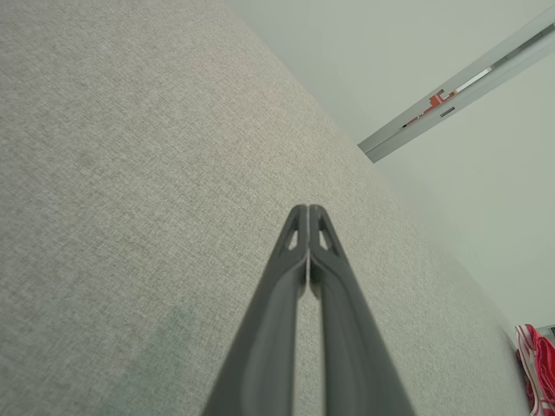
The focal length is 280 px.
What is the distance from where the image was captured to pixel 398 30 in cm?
56.5

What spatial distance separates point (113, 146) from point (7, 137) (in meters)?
0.046

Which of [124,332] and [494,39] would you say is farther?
[494,39]

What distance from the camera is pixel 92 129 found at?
0.541 feet

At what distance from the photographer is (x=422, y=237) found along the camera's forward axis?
0.423 metres

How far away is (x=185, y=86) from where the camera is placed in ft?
0.743

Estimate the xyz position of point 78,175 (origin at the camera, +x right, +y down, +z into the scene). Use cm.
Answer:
(-10.3, -1.7, 15.1)

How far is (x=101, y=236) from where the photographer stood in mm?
146

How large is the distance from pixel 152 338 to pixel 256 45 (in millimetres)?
352

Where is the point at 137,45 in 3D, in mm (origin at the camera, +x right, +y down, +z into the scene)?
(-108, -125, 216)

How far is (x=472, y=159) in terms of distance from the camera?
2.243 ft

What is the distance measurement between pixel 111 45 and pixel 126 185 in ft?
0.376

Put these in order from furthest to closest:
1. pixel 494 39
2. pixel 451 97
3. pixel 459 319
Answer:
pixel 451 97 → pixel 494 39 → pixel 459 319

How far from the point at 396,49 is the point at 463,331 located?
1.866 feet

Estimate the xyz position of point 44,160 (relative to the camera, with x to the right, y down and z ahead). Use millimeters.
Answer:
(-116, -24, 144)

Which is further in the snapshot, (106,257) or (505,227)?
(505,227)

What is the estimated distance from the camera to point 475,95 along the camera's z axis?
0.595m

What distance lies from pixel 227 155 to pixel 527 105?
728 millimetres

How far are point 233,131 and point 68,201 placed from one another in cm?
13.0

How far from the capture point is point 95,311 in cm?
13.4

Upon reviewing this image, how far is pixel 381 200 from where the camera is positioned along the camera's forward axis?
1.235 feet

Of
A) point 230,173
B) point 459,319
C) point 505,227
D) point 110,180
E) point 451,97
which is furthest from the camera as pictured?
point 505,227

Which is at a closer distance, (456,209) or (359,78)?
(359,78)
